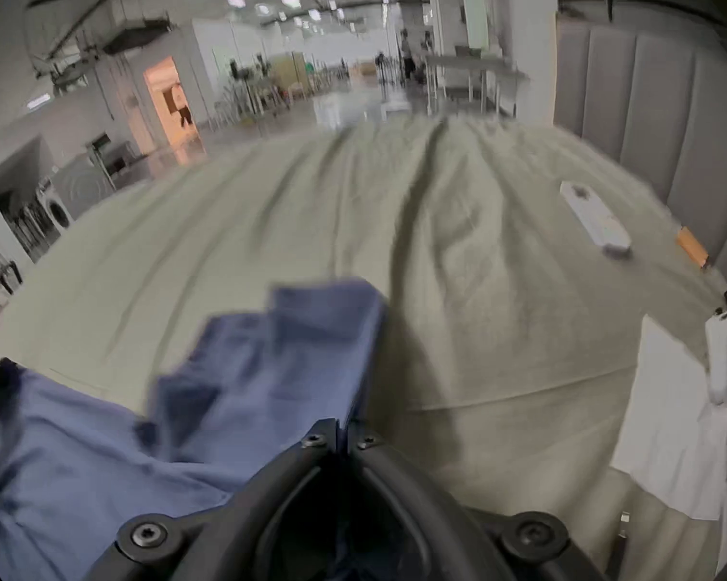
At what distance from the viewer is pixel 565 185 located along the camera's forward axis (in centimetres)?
31.6

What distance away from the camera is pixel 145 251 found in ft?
1.10

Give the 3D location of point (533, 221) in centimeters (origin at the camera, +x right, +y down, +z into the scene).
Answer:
(19.0, -7.8, 26.5)

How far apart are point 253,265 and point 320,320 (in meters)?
0.12

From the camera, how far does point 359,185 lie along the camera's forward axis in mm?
355

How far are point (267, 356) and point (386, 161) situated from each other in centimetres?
35.7

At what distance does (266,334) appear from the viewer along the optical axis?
0.617 ft

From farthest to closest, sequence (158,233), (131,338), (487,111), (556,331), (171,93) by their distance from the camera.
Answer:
(171,93) → (487,111) → (158,233) → (131,338) → (556,331)

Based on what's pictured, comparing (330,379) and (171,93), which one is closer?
(330,379)

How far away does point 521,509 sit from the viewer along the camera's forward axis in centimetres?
10.1

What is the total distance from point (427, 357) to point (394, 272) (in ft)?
0.28

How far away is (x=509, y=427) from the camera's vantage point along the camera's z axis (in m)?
0.14

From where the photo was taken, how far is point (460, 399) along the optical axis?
153 millimetres

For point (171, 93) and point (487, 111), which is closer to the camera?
point (487, 111)

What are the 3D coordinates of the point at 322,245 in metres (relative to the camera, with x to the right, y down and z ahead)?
(-0.041, -0.046, 0.272)

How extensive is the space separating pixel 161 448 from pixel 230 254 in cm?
21.6

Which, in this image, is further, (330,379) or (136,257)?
(136,257)

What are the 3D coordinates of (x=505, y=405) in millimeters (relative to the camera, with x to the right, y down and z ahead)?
(90, 69, 146)

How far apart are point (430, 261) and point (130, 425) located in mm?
284

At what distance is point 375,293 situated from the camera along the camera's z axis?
0.20 m

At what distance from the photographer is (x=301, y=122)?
3306mm

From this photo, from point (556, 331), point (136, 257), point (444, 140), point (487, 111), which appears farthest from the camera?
point (487, 111)

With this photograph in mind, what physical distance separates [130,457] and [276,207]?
12.89 inches
